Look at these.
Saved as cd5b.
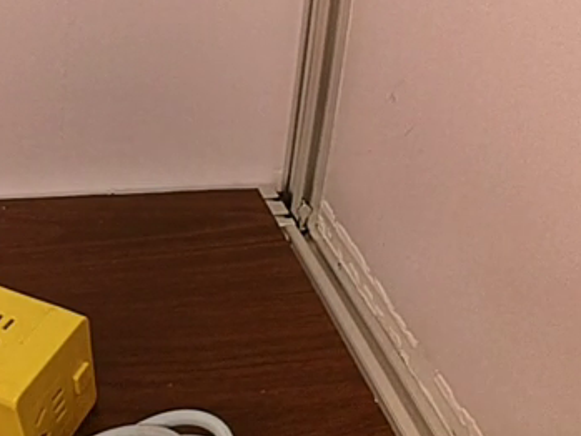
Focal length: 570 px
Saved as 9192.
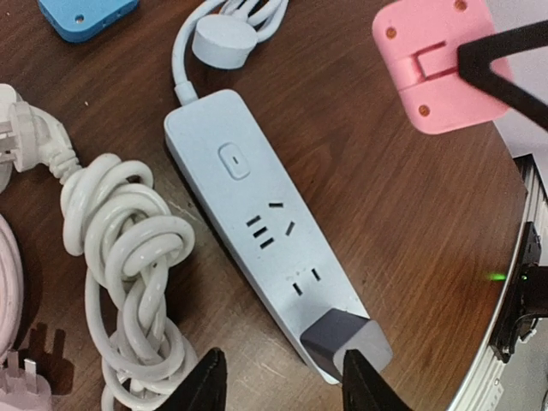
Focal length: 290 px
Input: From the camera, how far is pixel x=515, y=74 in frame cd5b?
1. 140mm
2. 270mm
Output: 2
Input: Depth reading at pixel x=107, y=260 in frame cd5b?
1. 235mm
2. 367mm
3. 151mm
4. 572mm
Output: 2
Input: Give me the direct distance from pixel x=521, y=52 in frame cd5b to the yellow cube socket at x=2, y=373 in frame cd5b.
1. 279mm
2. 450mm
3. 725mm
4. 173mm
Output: 1
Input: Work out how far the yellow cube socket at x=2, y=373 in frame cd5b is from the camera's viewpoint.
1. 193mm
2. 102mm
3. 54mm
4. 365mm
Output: 1
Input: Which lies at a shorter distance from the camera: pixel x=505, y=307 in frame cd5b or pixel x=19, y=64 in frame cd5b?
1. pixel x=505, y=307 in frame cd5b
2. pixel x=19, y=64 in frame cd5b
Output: 1
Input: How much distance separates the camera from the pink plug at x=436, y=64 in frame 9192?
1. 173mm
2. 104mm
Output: 2
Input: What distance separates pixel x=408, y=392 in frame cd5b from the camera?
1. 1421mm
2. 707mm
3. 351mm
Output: 3
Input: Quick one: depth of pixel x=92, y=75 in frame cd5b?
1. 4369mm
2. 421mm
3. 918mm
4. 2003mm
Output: 2
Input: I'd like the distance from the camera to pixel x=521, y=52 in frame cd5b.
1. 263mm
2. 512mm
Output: 1
